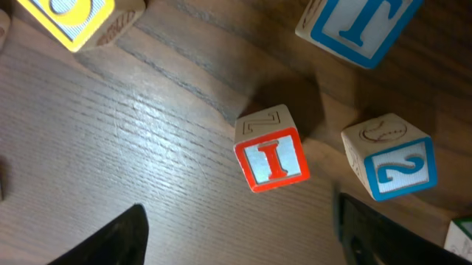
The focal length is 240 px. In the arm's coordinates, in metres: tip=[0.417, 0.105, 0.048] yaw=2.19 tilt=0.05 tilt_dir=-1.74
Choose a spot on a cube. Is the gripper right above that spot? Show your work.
Cube: at (268, 143)
Going straight down, the gripper lands at: (237, 153)
Error right in the picture ~ 0.014 m
Error up in the picture ~ 0.022 m
Picture right, in the arm's axes = (cos(yaw), sin(yaw)) = (cos(2.19), sin(2.19)) = (-0.580, 0.814)
Picture up, in the arm's axes = (-sin(yaw), cos(yaw)) = (-0.814, -0.580)
Move = error right * picture right + error up * picture up = 0.014 * (-0.580, 0.814) + 0.022 * (-0.814, -0.580) = (-0.026, -0.001) m
Goal = tip + move = (0.417, 0.105) + (-0.026, -0.001) = (0.391, 0.104) m
Distance to move = sqrt((-0.026)**2 + (-0.001)**2) = 0.026 m
Lined up (within 0.02 m)? 0.026 >= 0.02, so no
